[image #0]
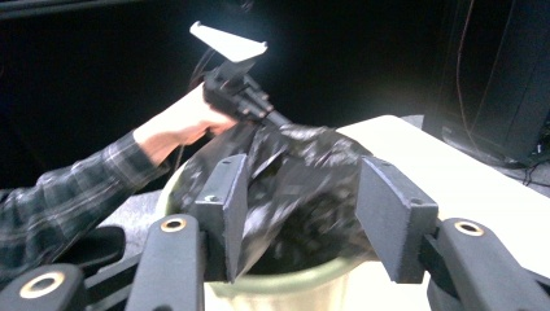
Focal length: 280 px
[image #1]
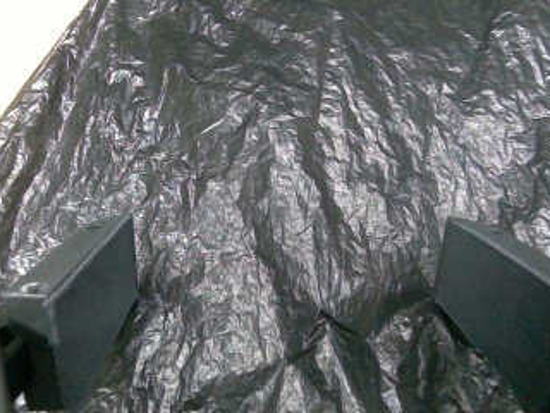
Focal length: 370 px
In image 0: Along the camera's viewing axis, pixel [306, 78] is 1.3 metres out.
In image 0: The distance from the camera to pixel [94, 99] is 1.0 metres.
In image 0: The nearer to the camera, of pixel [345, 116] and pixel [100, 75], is pixel [100, 75].
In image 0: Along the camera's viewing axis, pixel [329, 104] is 1.4 metres out.
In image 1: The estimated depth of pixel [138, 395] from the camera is 0.1 metres.
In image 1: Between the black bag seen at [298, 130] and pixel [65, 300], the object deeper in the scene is the black bag seen at [298, 130].
